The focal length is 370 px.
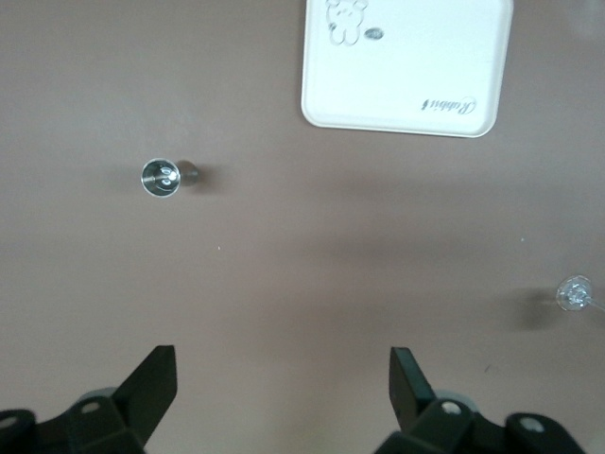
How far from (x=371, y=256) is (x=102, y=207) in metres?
0.438

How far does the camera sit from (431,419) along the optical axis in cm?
10.1

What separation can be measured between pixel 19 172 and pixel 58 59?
0.178 meters

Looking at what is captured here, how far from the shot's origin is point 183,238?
586 millimetres

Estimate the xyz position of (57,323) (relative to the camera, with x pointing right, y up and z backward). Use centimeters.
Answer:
(-40.8, -15.2, -59.6)

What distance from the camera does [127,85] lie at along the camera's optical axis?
0.535 metres

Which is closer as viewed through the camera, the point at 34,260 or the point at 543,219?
the point at 34,260

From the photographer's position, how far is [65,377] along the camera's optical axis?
0.614 m

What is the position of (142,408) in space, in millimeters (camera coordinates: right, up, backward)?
(-55, -60, -123)

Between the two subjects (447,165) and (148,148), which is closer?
(148,148)

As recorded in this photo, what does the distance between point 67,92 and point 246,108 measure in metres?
0.260

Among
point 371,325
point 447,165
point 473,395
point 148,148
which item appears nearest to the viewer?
point 148,148

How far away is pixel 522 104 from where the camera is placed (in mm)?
587

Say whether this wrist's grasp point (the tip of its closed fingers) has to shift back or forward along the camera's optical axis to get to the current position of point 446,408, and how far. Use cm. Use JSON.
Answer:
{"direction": "back", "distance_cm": 6.0}

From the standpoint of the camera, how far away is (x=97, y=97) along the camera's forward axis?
53.5cm

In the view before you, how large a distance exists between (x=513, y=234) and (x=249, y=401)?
54.9cm

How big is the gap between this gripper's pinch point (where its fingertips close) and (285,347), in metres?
0.493

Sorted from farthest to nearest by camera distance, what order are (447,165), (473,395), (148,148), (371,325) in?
(473,395)
(371,325)
(447,165)
(148,148)

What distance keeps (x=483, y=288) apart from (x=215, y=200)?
0.486m

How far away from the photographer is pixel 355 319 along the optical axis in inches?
25.06

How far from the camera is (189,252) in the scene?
59.1cm

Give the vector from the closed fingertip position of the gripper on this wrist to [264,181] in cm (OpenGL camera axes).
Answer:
(-5.5, 14.1, -41.4)

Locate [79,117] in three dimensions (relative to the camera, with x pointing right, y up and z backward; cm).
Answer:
(-33.5, 16.8, -53.9)

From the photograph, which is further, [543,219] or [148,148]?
[543,219]

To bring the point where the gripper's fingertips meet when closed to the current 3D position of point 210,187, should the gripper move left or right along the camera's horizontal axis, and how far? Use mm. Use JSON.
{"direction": "left", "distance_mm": 139}

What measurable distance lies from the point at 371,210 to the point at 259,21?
33.1 centimetres

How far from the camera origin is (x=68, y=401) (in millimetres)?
622
